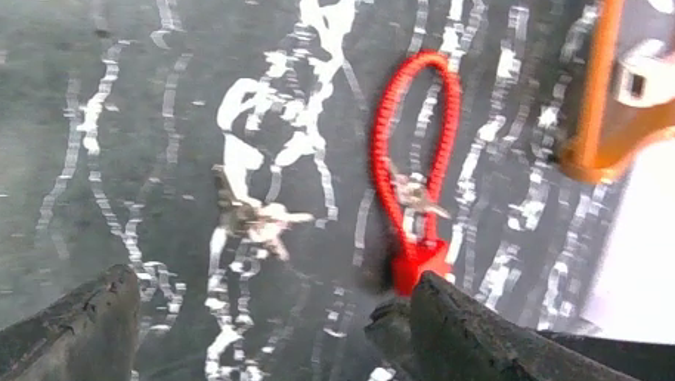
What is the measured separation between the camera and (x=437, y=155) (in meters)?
0.342

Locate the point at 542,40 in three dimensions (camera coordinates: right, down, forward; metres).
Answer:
(0.123, -0.091, 0.400)

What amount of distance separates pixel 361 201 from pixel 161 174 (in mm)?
119

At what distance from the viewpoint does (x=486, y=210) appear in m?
0.418

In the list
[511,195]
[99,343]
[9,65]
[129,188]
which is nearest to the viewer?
[99,343]

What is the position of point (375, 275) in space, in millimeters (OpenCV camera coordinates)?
(19, 45, 338)

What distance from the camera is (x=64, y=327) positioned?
0.098 meters

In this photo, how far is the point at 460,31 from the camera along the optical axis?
1.062 feet

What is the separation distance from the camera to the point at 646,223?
70.3cm

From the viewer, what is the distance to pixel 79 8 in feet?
0.555

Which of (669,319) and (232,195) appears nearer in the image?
(232,195)

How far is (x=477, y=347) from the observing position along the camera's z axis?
0.100 m

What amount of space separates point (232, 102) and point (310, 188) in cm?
6.3

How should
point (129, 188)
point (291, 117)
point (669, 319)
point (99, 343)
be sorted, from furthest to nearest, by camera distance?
point (669, 319)
point (291, 117)
point (129, 188)
point (99, 343)

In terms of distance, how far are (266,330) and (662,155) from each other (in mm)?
553

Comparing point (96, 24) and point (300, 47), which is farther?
point (300, 47)

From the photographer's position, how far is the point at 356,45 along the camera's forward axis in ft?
0.871

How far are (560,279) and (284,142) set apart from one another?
42.0cm

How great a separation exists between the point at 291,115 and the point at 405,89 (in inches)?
2.95

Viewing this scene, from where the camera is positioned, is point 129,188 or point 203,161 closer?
point 129,188

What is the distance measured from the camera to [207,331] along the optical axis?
0.251 metres

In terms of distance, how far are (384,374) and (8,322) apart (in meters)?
0.249

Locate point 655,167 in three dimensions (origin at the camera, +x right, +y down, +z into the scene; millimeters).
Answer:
(328, -23, 691)
